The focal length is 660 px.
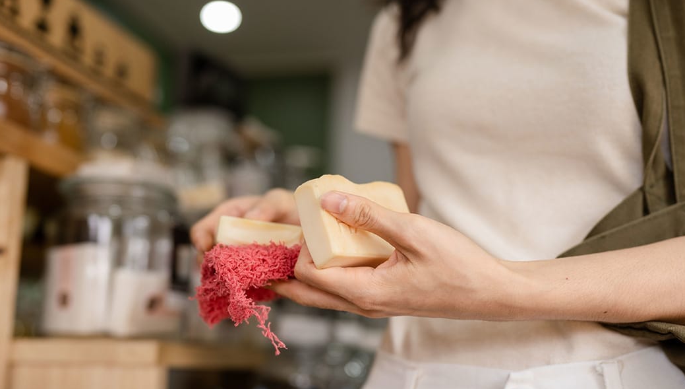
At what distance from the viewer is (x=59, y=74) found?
4.59ft

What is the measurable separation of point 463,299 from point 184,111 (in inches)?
71.6

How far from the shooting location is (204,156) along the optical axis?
5.82ft

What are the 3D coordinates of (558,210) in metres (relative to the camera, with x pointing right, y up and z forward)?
(0.23, -0.02, 0.72)

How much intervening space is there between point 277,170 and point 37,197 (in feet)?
3.29

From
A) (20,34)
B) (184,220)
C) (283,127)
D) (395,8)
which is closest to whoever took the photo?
(395,8)

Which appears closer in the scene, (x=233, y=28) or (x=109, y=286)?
(x=109, y=286)

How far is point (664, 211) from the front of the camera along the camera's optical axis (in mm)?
652

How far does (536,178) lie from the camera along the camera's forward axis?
0.74 m

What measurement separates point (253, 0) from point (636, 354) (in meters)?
1.83

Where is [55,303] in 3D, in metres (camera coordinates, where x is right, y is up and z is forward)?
(-0.49, -0.19, 1.13)

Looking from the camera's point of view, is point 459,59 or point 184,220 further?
point 184,220

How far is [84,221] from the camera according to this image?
115cm

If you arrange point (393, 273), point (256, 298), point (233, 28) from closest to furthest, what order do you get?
1. point (393, 273)
2. point (256, 298)
3. point (233, 28)

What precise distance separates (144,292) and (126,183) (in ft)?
0.67

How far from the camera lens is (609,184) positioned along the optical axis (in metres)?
0.70

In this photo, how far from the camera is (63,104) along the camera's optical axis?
1360 millimetres

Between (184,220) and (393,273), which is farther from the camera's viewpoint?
(184,220)

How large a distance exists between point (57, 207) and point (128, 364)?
54 centimetres

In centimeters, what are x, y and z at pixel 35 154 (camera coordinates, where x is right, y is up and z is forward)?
(-52, 7, 112)

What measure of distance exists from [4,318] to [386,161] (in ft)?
6.13

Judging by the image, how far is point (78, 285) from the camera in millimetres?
1112

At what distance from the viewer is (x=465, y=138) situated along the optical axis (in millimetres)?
806
